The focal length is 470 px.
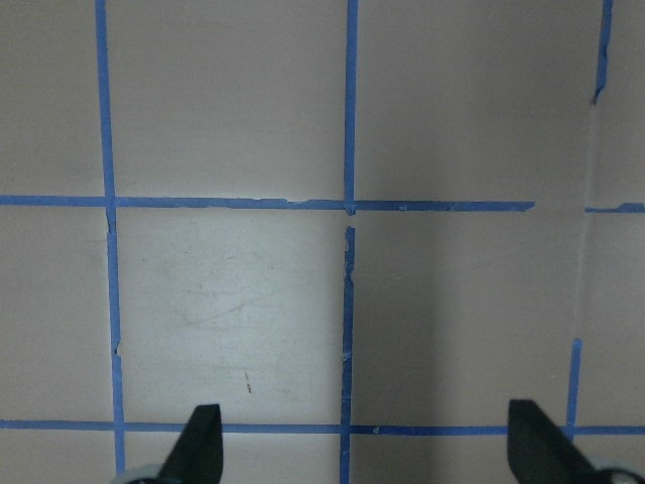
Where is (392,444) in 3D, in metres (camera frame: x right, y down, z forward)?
(0.073, 0.216, 0.505)

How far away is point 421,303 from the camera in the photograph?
485 millimetres

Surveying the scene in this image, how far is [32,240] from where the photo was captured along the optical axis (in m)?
0.47

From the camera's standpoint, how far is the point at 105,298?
1.584ft

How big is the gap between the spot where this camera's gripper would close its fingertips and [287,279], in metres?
0.33

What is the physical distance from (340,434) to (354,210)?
0.24m

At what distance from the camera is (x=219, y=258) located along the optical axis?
1.568ft

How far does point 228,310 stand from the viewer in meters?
0.48

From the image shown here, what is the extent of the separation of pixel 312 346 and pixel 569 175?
313 mm

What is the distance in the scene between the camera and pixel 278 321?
487 mm

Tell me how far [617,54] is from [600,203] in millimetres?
145

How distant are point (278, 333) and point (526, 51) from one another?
1.224ft

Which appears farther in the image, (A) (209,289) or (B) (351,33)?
(A) (209,289)

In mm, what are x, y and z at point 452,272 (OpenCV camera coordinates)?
(130, 30, 481)

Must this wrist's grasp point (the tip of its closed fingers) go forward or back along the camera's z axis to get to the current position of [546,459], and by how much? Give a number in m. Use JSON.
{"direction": "back", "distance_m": 0.041}

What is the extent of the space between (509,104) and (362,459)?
1.311 ft

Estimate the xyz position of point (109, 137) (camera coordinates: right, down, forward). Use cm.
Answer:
(-21.4, -10.5, 46.2)

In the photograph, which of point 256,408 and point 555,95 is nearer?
point 555,95

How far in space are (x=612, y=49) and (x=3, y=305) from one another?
664mm

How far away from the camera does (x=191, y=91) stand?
45.6cm

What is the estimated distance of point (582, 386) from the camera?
1.632ft

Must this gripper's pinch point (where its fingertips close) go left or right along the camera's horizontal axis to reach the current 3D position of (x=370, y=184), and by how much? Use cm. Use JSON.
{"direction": "right", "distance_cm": 3.3}

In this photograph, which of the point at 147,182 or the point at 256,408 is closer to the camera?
the point at 147,182

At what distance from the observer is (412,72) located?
455 mm

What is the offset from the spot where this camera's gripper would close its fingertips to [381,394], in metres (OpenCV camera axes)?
(0.047, 0.103, 0.337)
